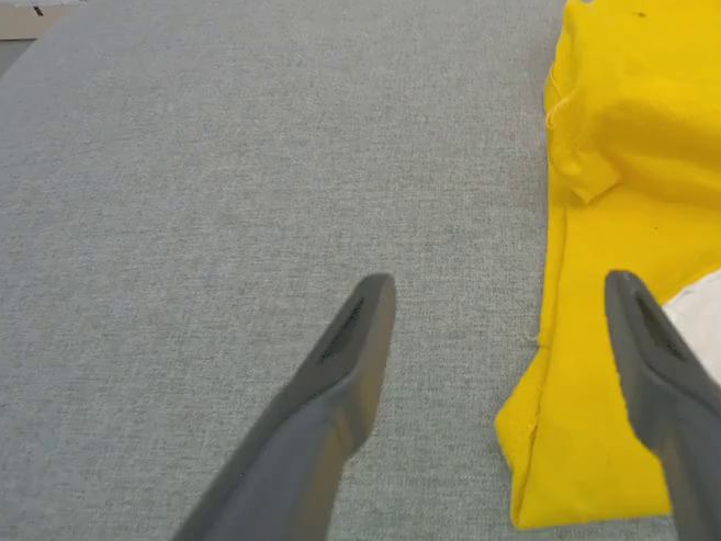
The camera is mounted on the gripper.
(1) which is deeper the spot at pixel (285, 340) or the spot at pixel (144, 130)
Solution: the spot at pixel (144, 130)
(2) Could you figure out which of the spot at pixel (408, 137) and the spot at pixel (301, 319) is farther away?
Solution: the spot at pixel (408, 137)
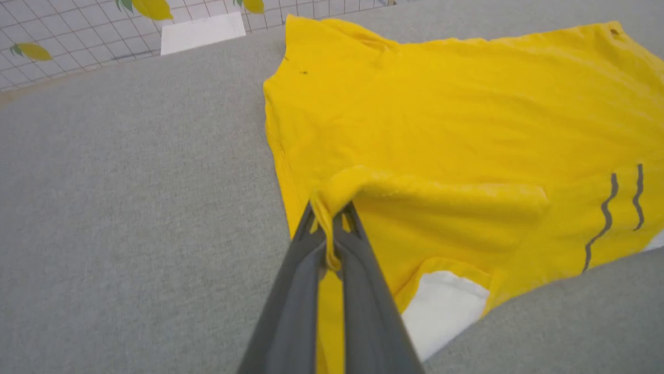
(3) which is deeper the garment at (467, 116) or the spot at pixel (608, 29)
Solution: the spot at pixel (608, 29)
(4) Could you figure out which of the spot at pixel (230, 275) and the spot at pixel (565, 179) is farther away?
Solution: the spot at pixel (565, 179)
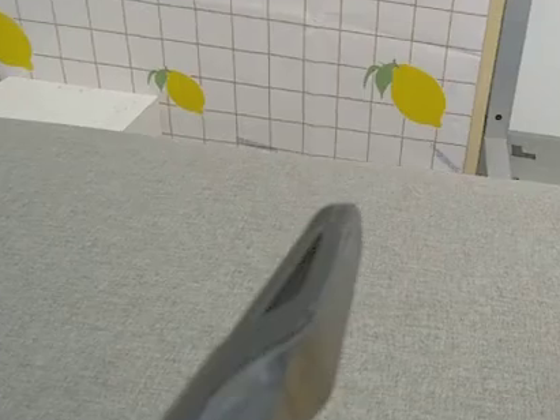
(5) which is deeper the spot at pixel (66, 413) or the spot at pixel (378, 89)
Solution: the spot at pixel (378, 89)
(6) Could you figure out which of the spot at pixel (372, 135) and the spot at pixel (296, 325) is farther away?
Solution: the spot at pixel (372, 135)
